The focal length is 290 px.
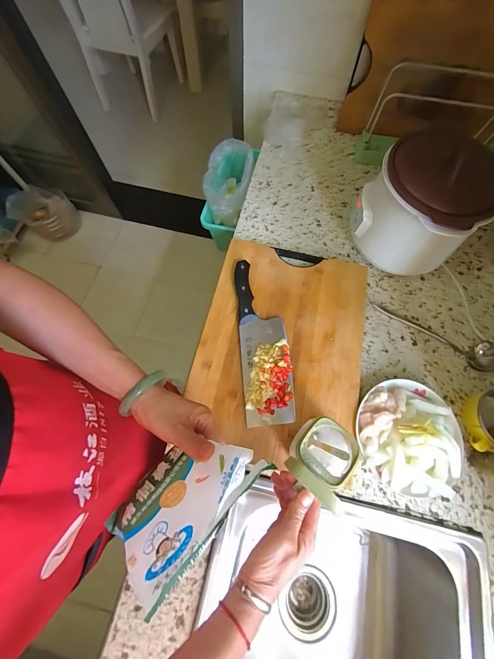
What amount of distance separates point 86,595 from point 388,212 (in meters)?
1.466

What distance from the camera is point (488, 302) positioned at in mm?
580

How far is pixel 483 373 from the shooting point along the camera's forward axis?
53.5 cm

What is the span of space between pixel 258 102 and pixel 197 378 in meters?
0.765

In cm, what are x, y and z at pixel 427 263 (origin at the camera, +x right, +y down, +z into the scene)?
(34.3, -13.0, 52.1)

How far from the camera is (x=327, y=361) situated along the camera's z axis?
0.526m

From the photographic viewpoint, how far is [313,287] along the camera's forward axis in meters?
0.563

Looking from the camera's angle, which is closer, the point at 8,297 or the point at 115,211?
the point at 8,297

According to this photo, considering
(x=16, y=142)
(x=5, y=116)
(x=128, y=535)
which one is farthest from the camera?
(x=16, y=142)

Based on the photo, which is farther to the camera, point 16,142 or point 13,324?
point 16,142

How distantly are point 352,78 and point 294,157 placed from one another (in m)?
0.228

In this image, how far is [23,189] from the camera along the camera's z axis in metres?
1.377

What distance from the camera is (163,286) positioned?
4.753ft

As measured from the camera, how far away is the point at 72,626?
1088 mm

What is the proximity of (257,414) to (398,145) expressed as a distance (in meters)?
0.521

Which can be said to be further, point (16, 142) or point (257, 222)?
point (16, 142)

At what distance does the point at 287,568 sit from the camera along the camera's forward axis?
0.338 meters

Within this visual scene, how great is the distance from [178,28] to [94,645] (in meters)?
2.810

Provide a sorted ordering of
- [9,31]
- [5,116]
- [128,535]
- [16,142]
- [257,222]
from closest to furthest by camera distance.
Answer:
[128,535] → [257,222] → [9,31] → [5,116] → [16,142]

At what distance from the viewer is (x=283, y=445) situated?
1.614 ft

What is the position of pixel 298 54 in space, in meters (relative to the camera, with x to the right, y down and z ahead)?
(0.176, -0.923, 0.837)

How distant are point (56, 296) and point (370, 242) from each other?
52.4 centimetres

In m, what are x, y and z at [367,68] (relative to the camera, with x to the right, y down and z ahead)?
(0.286, -0.618, 0.589)
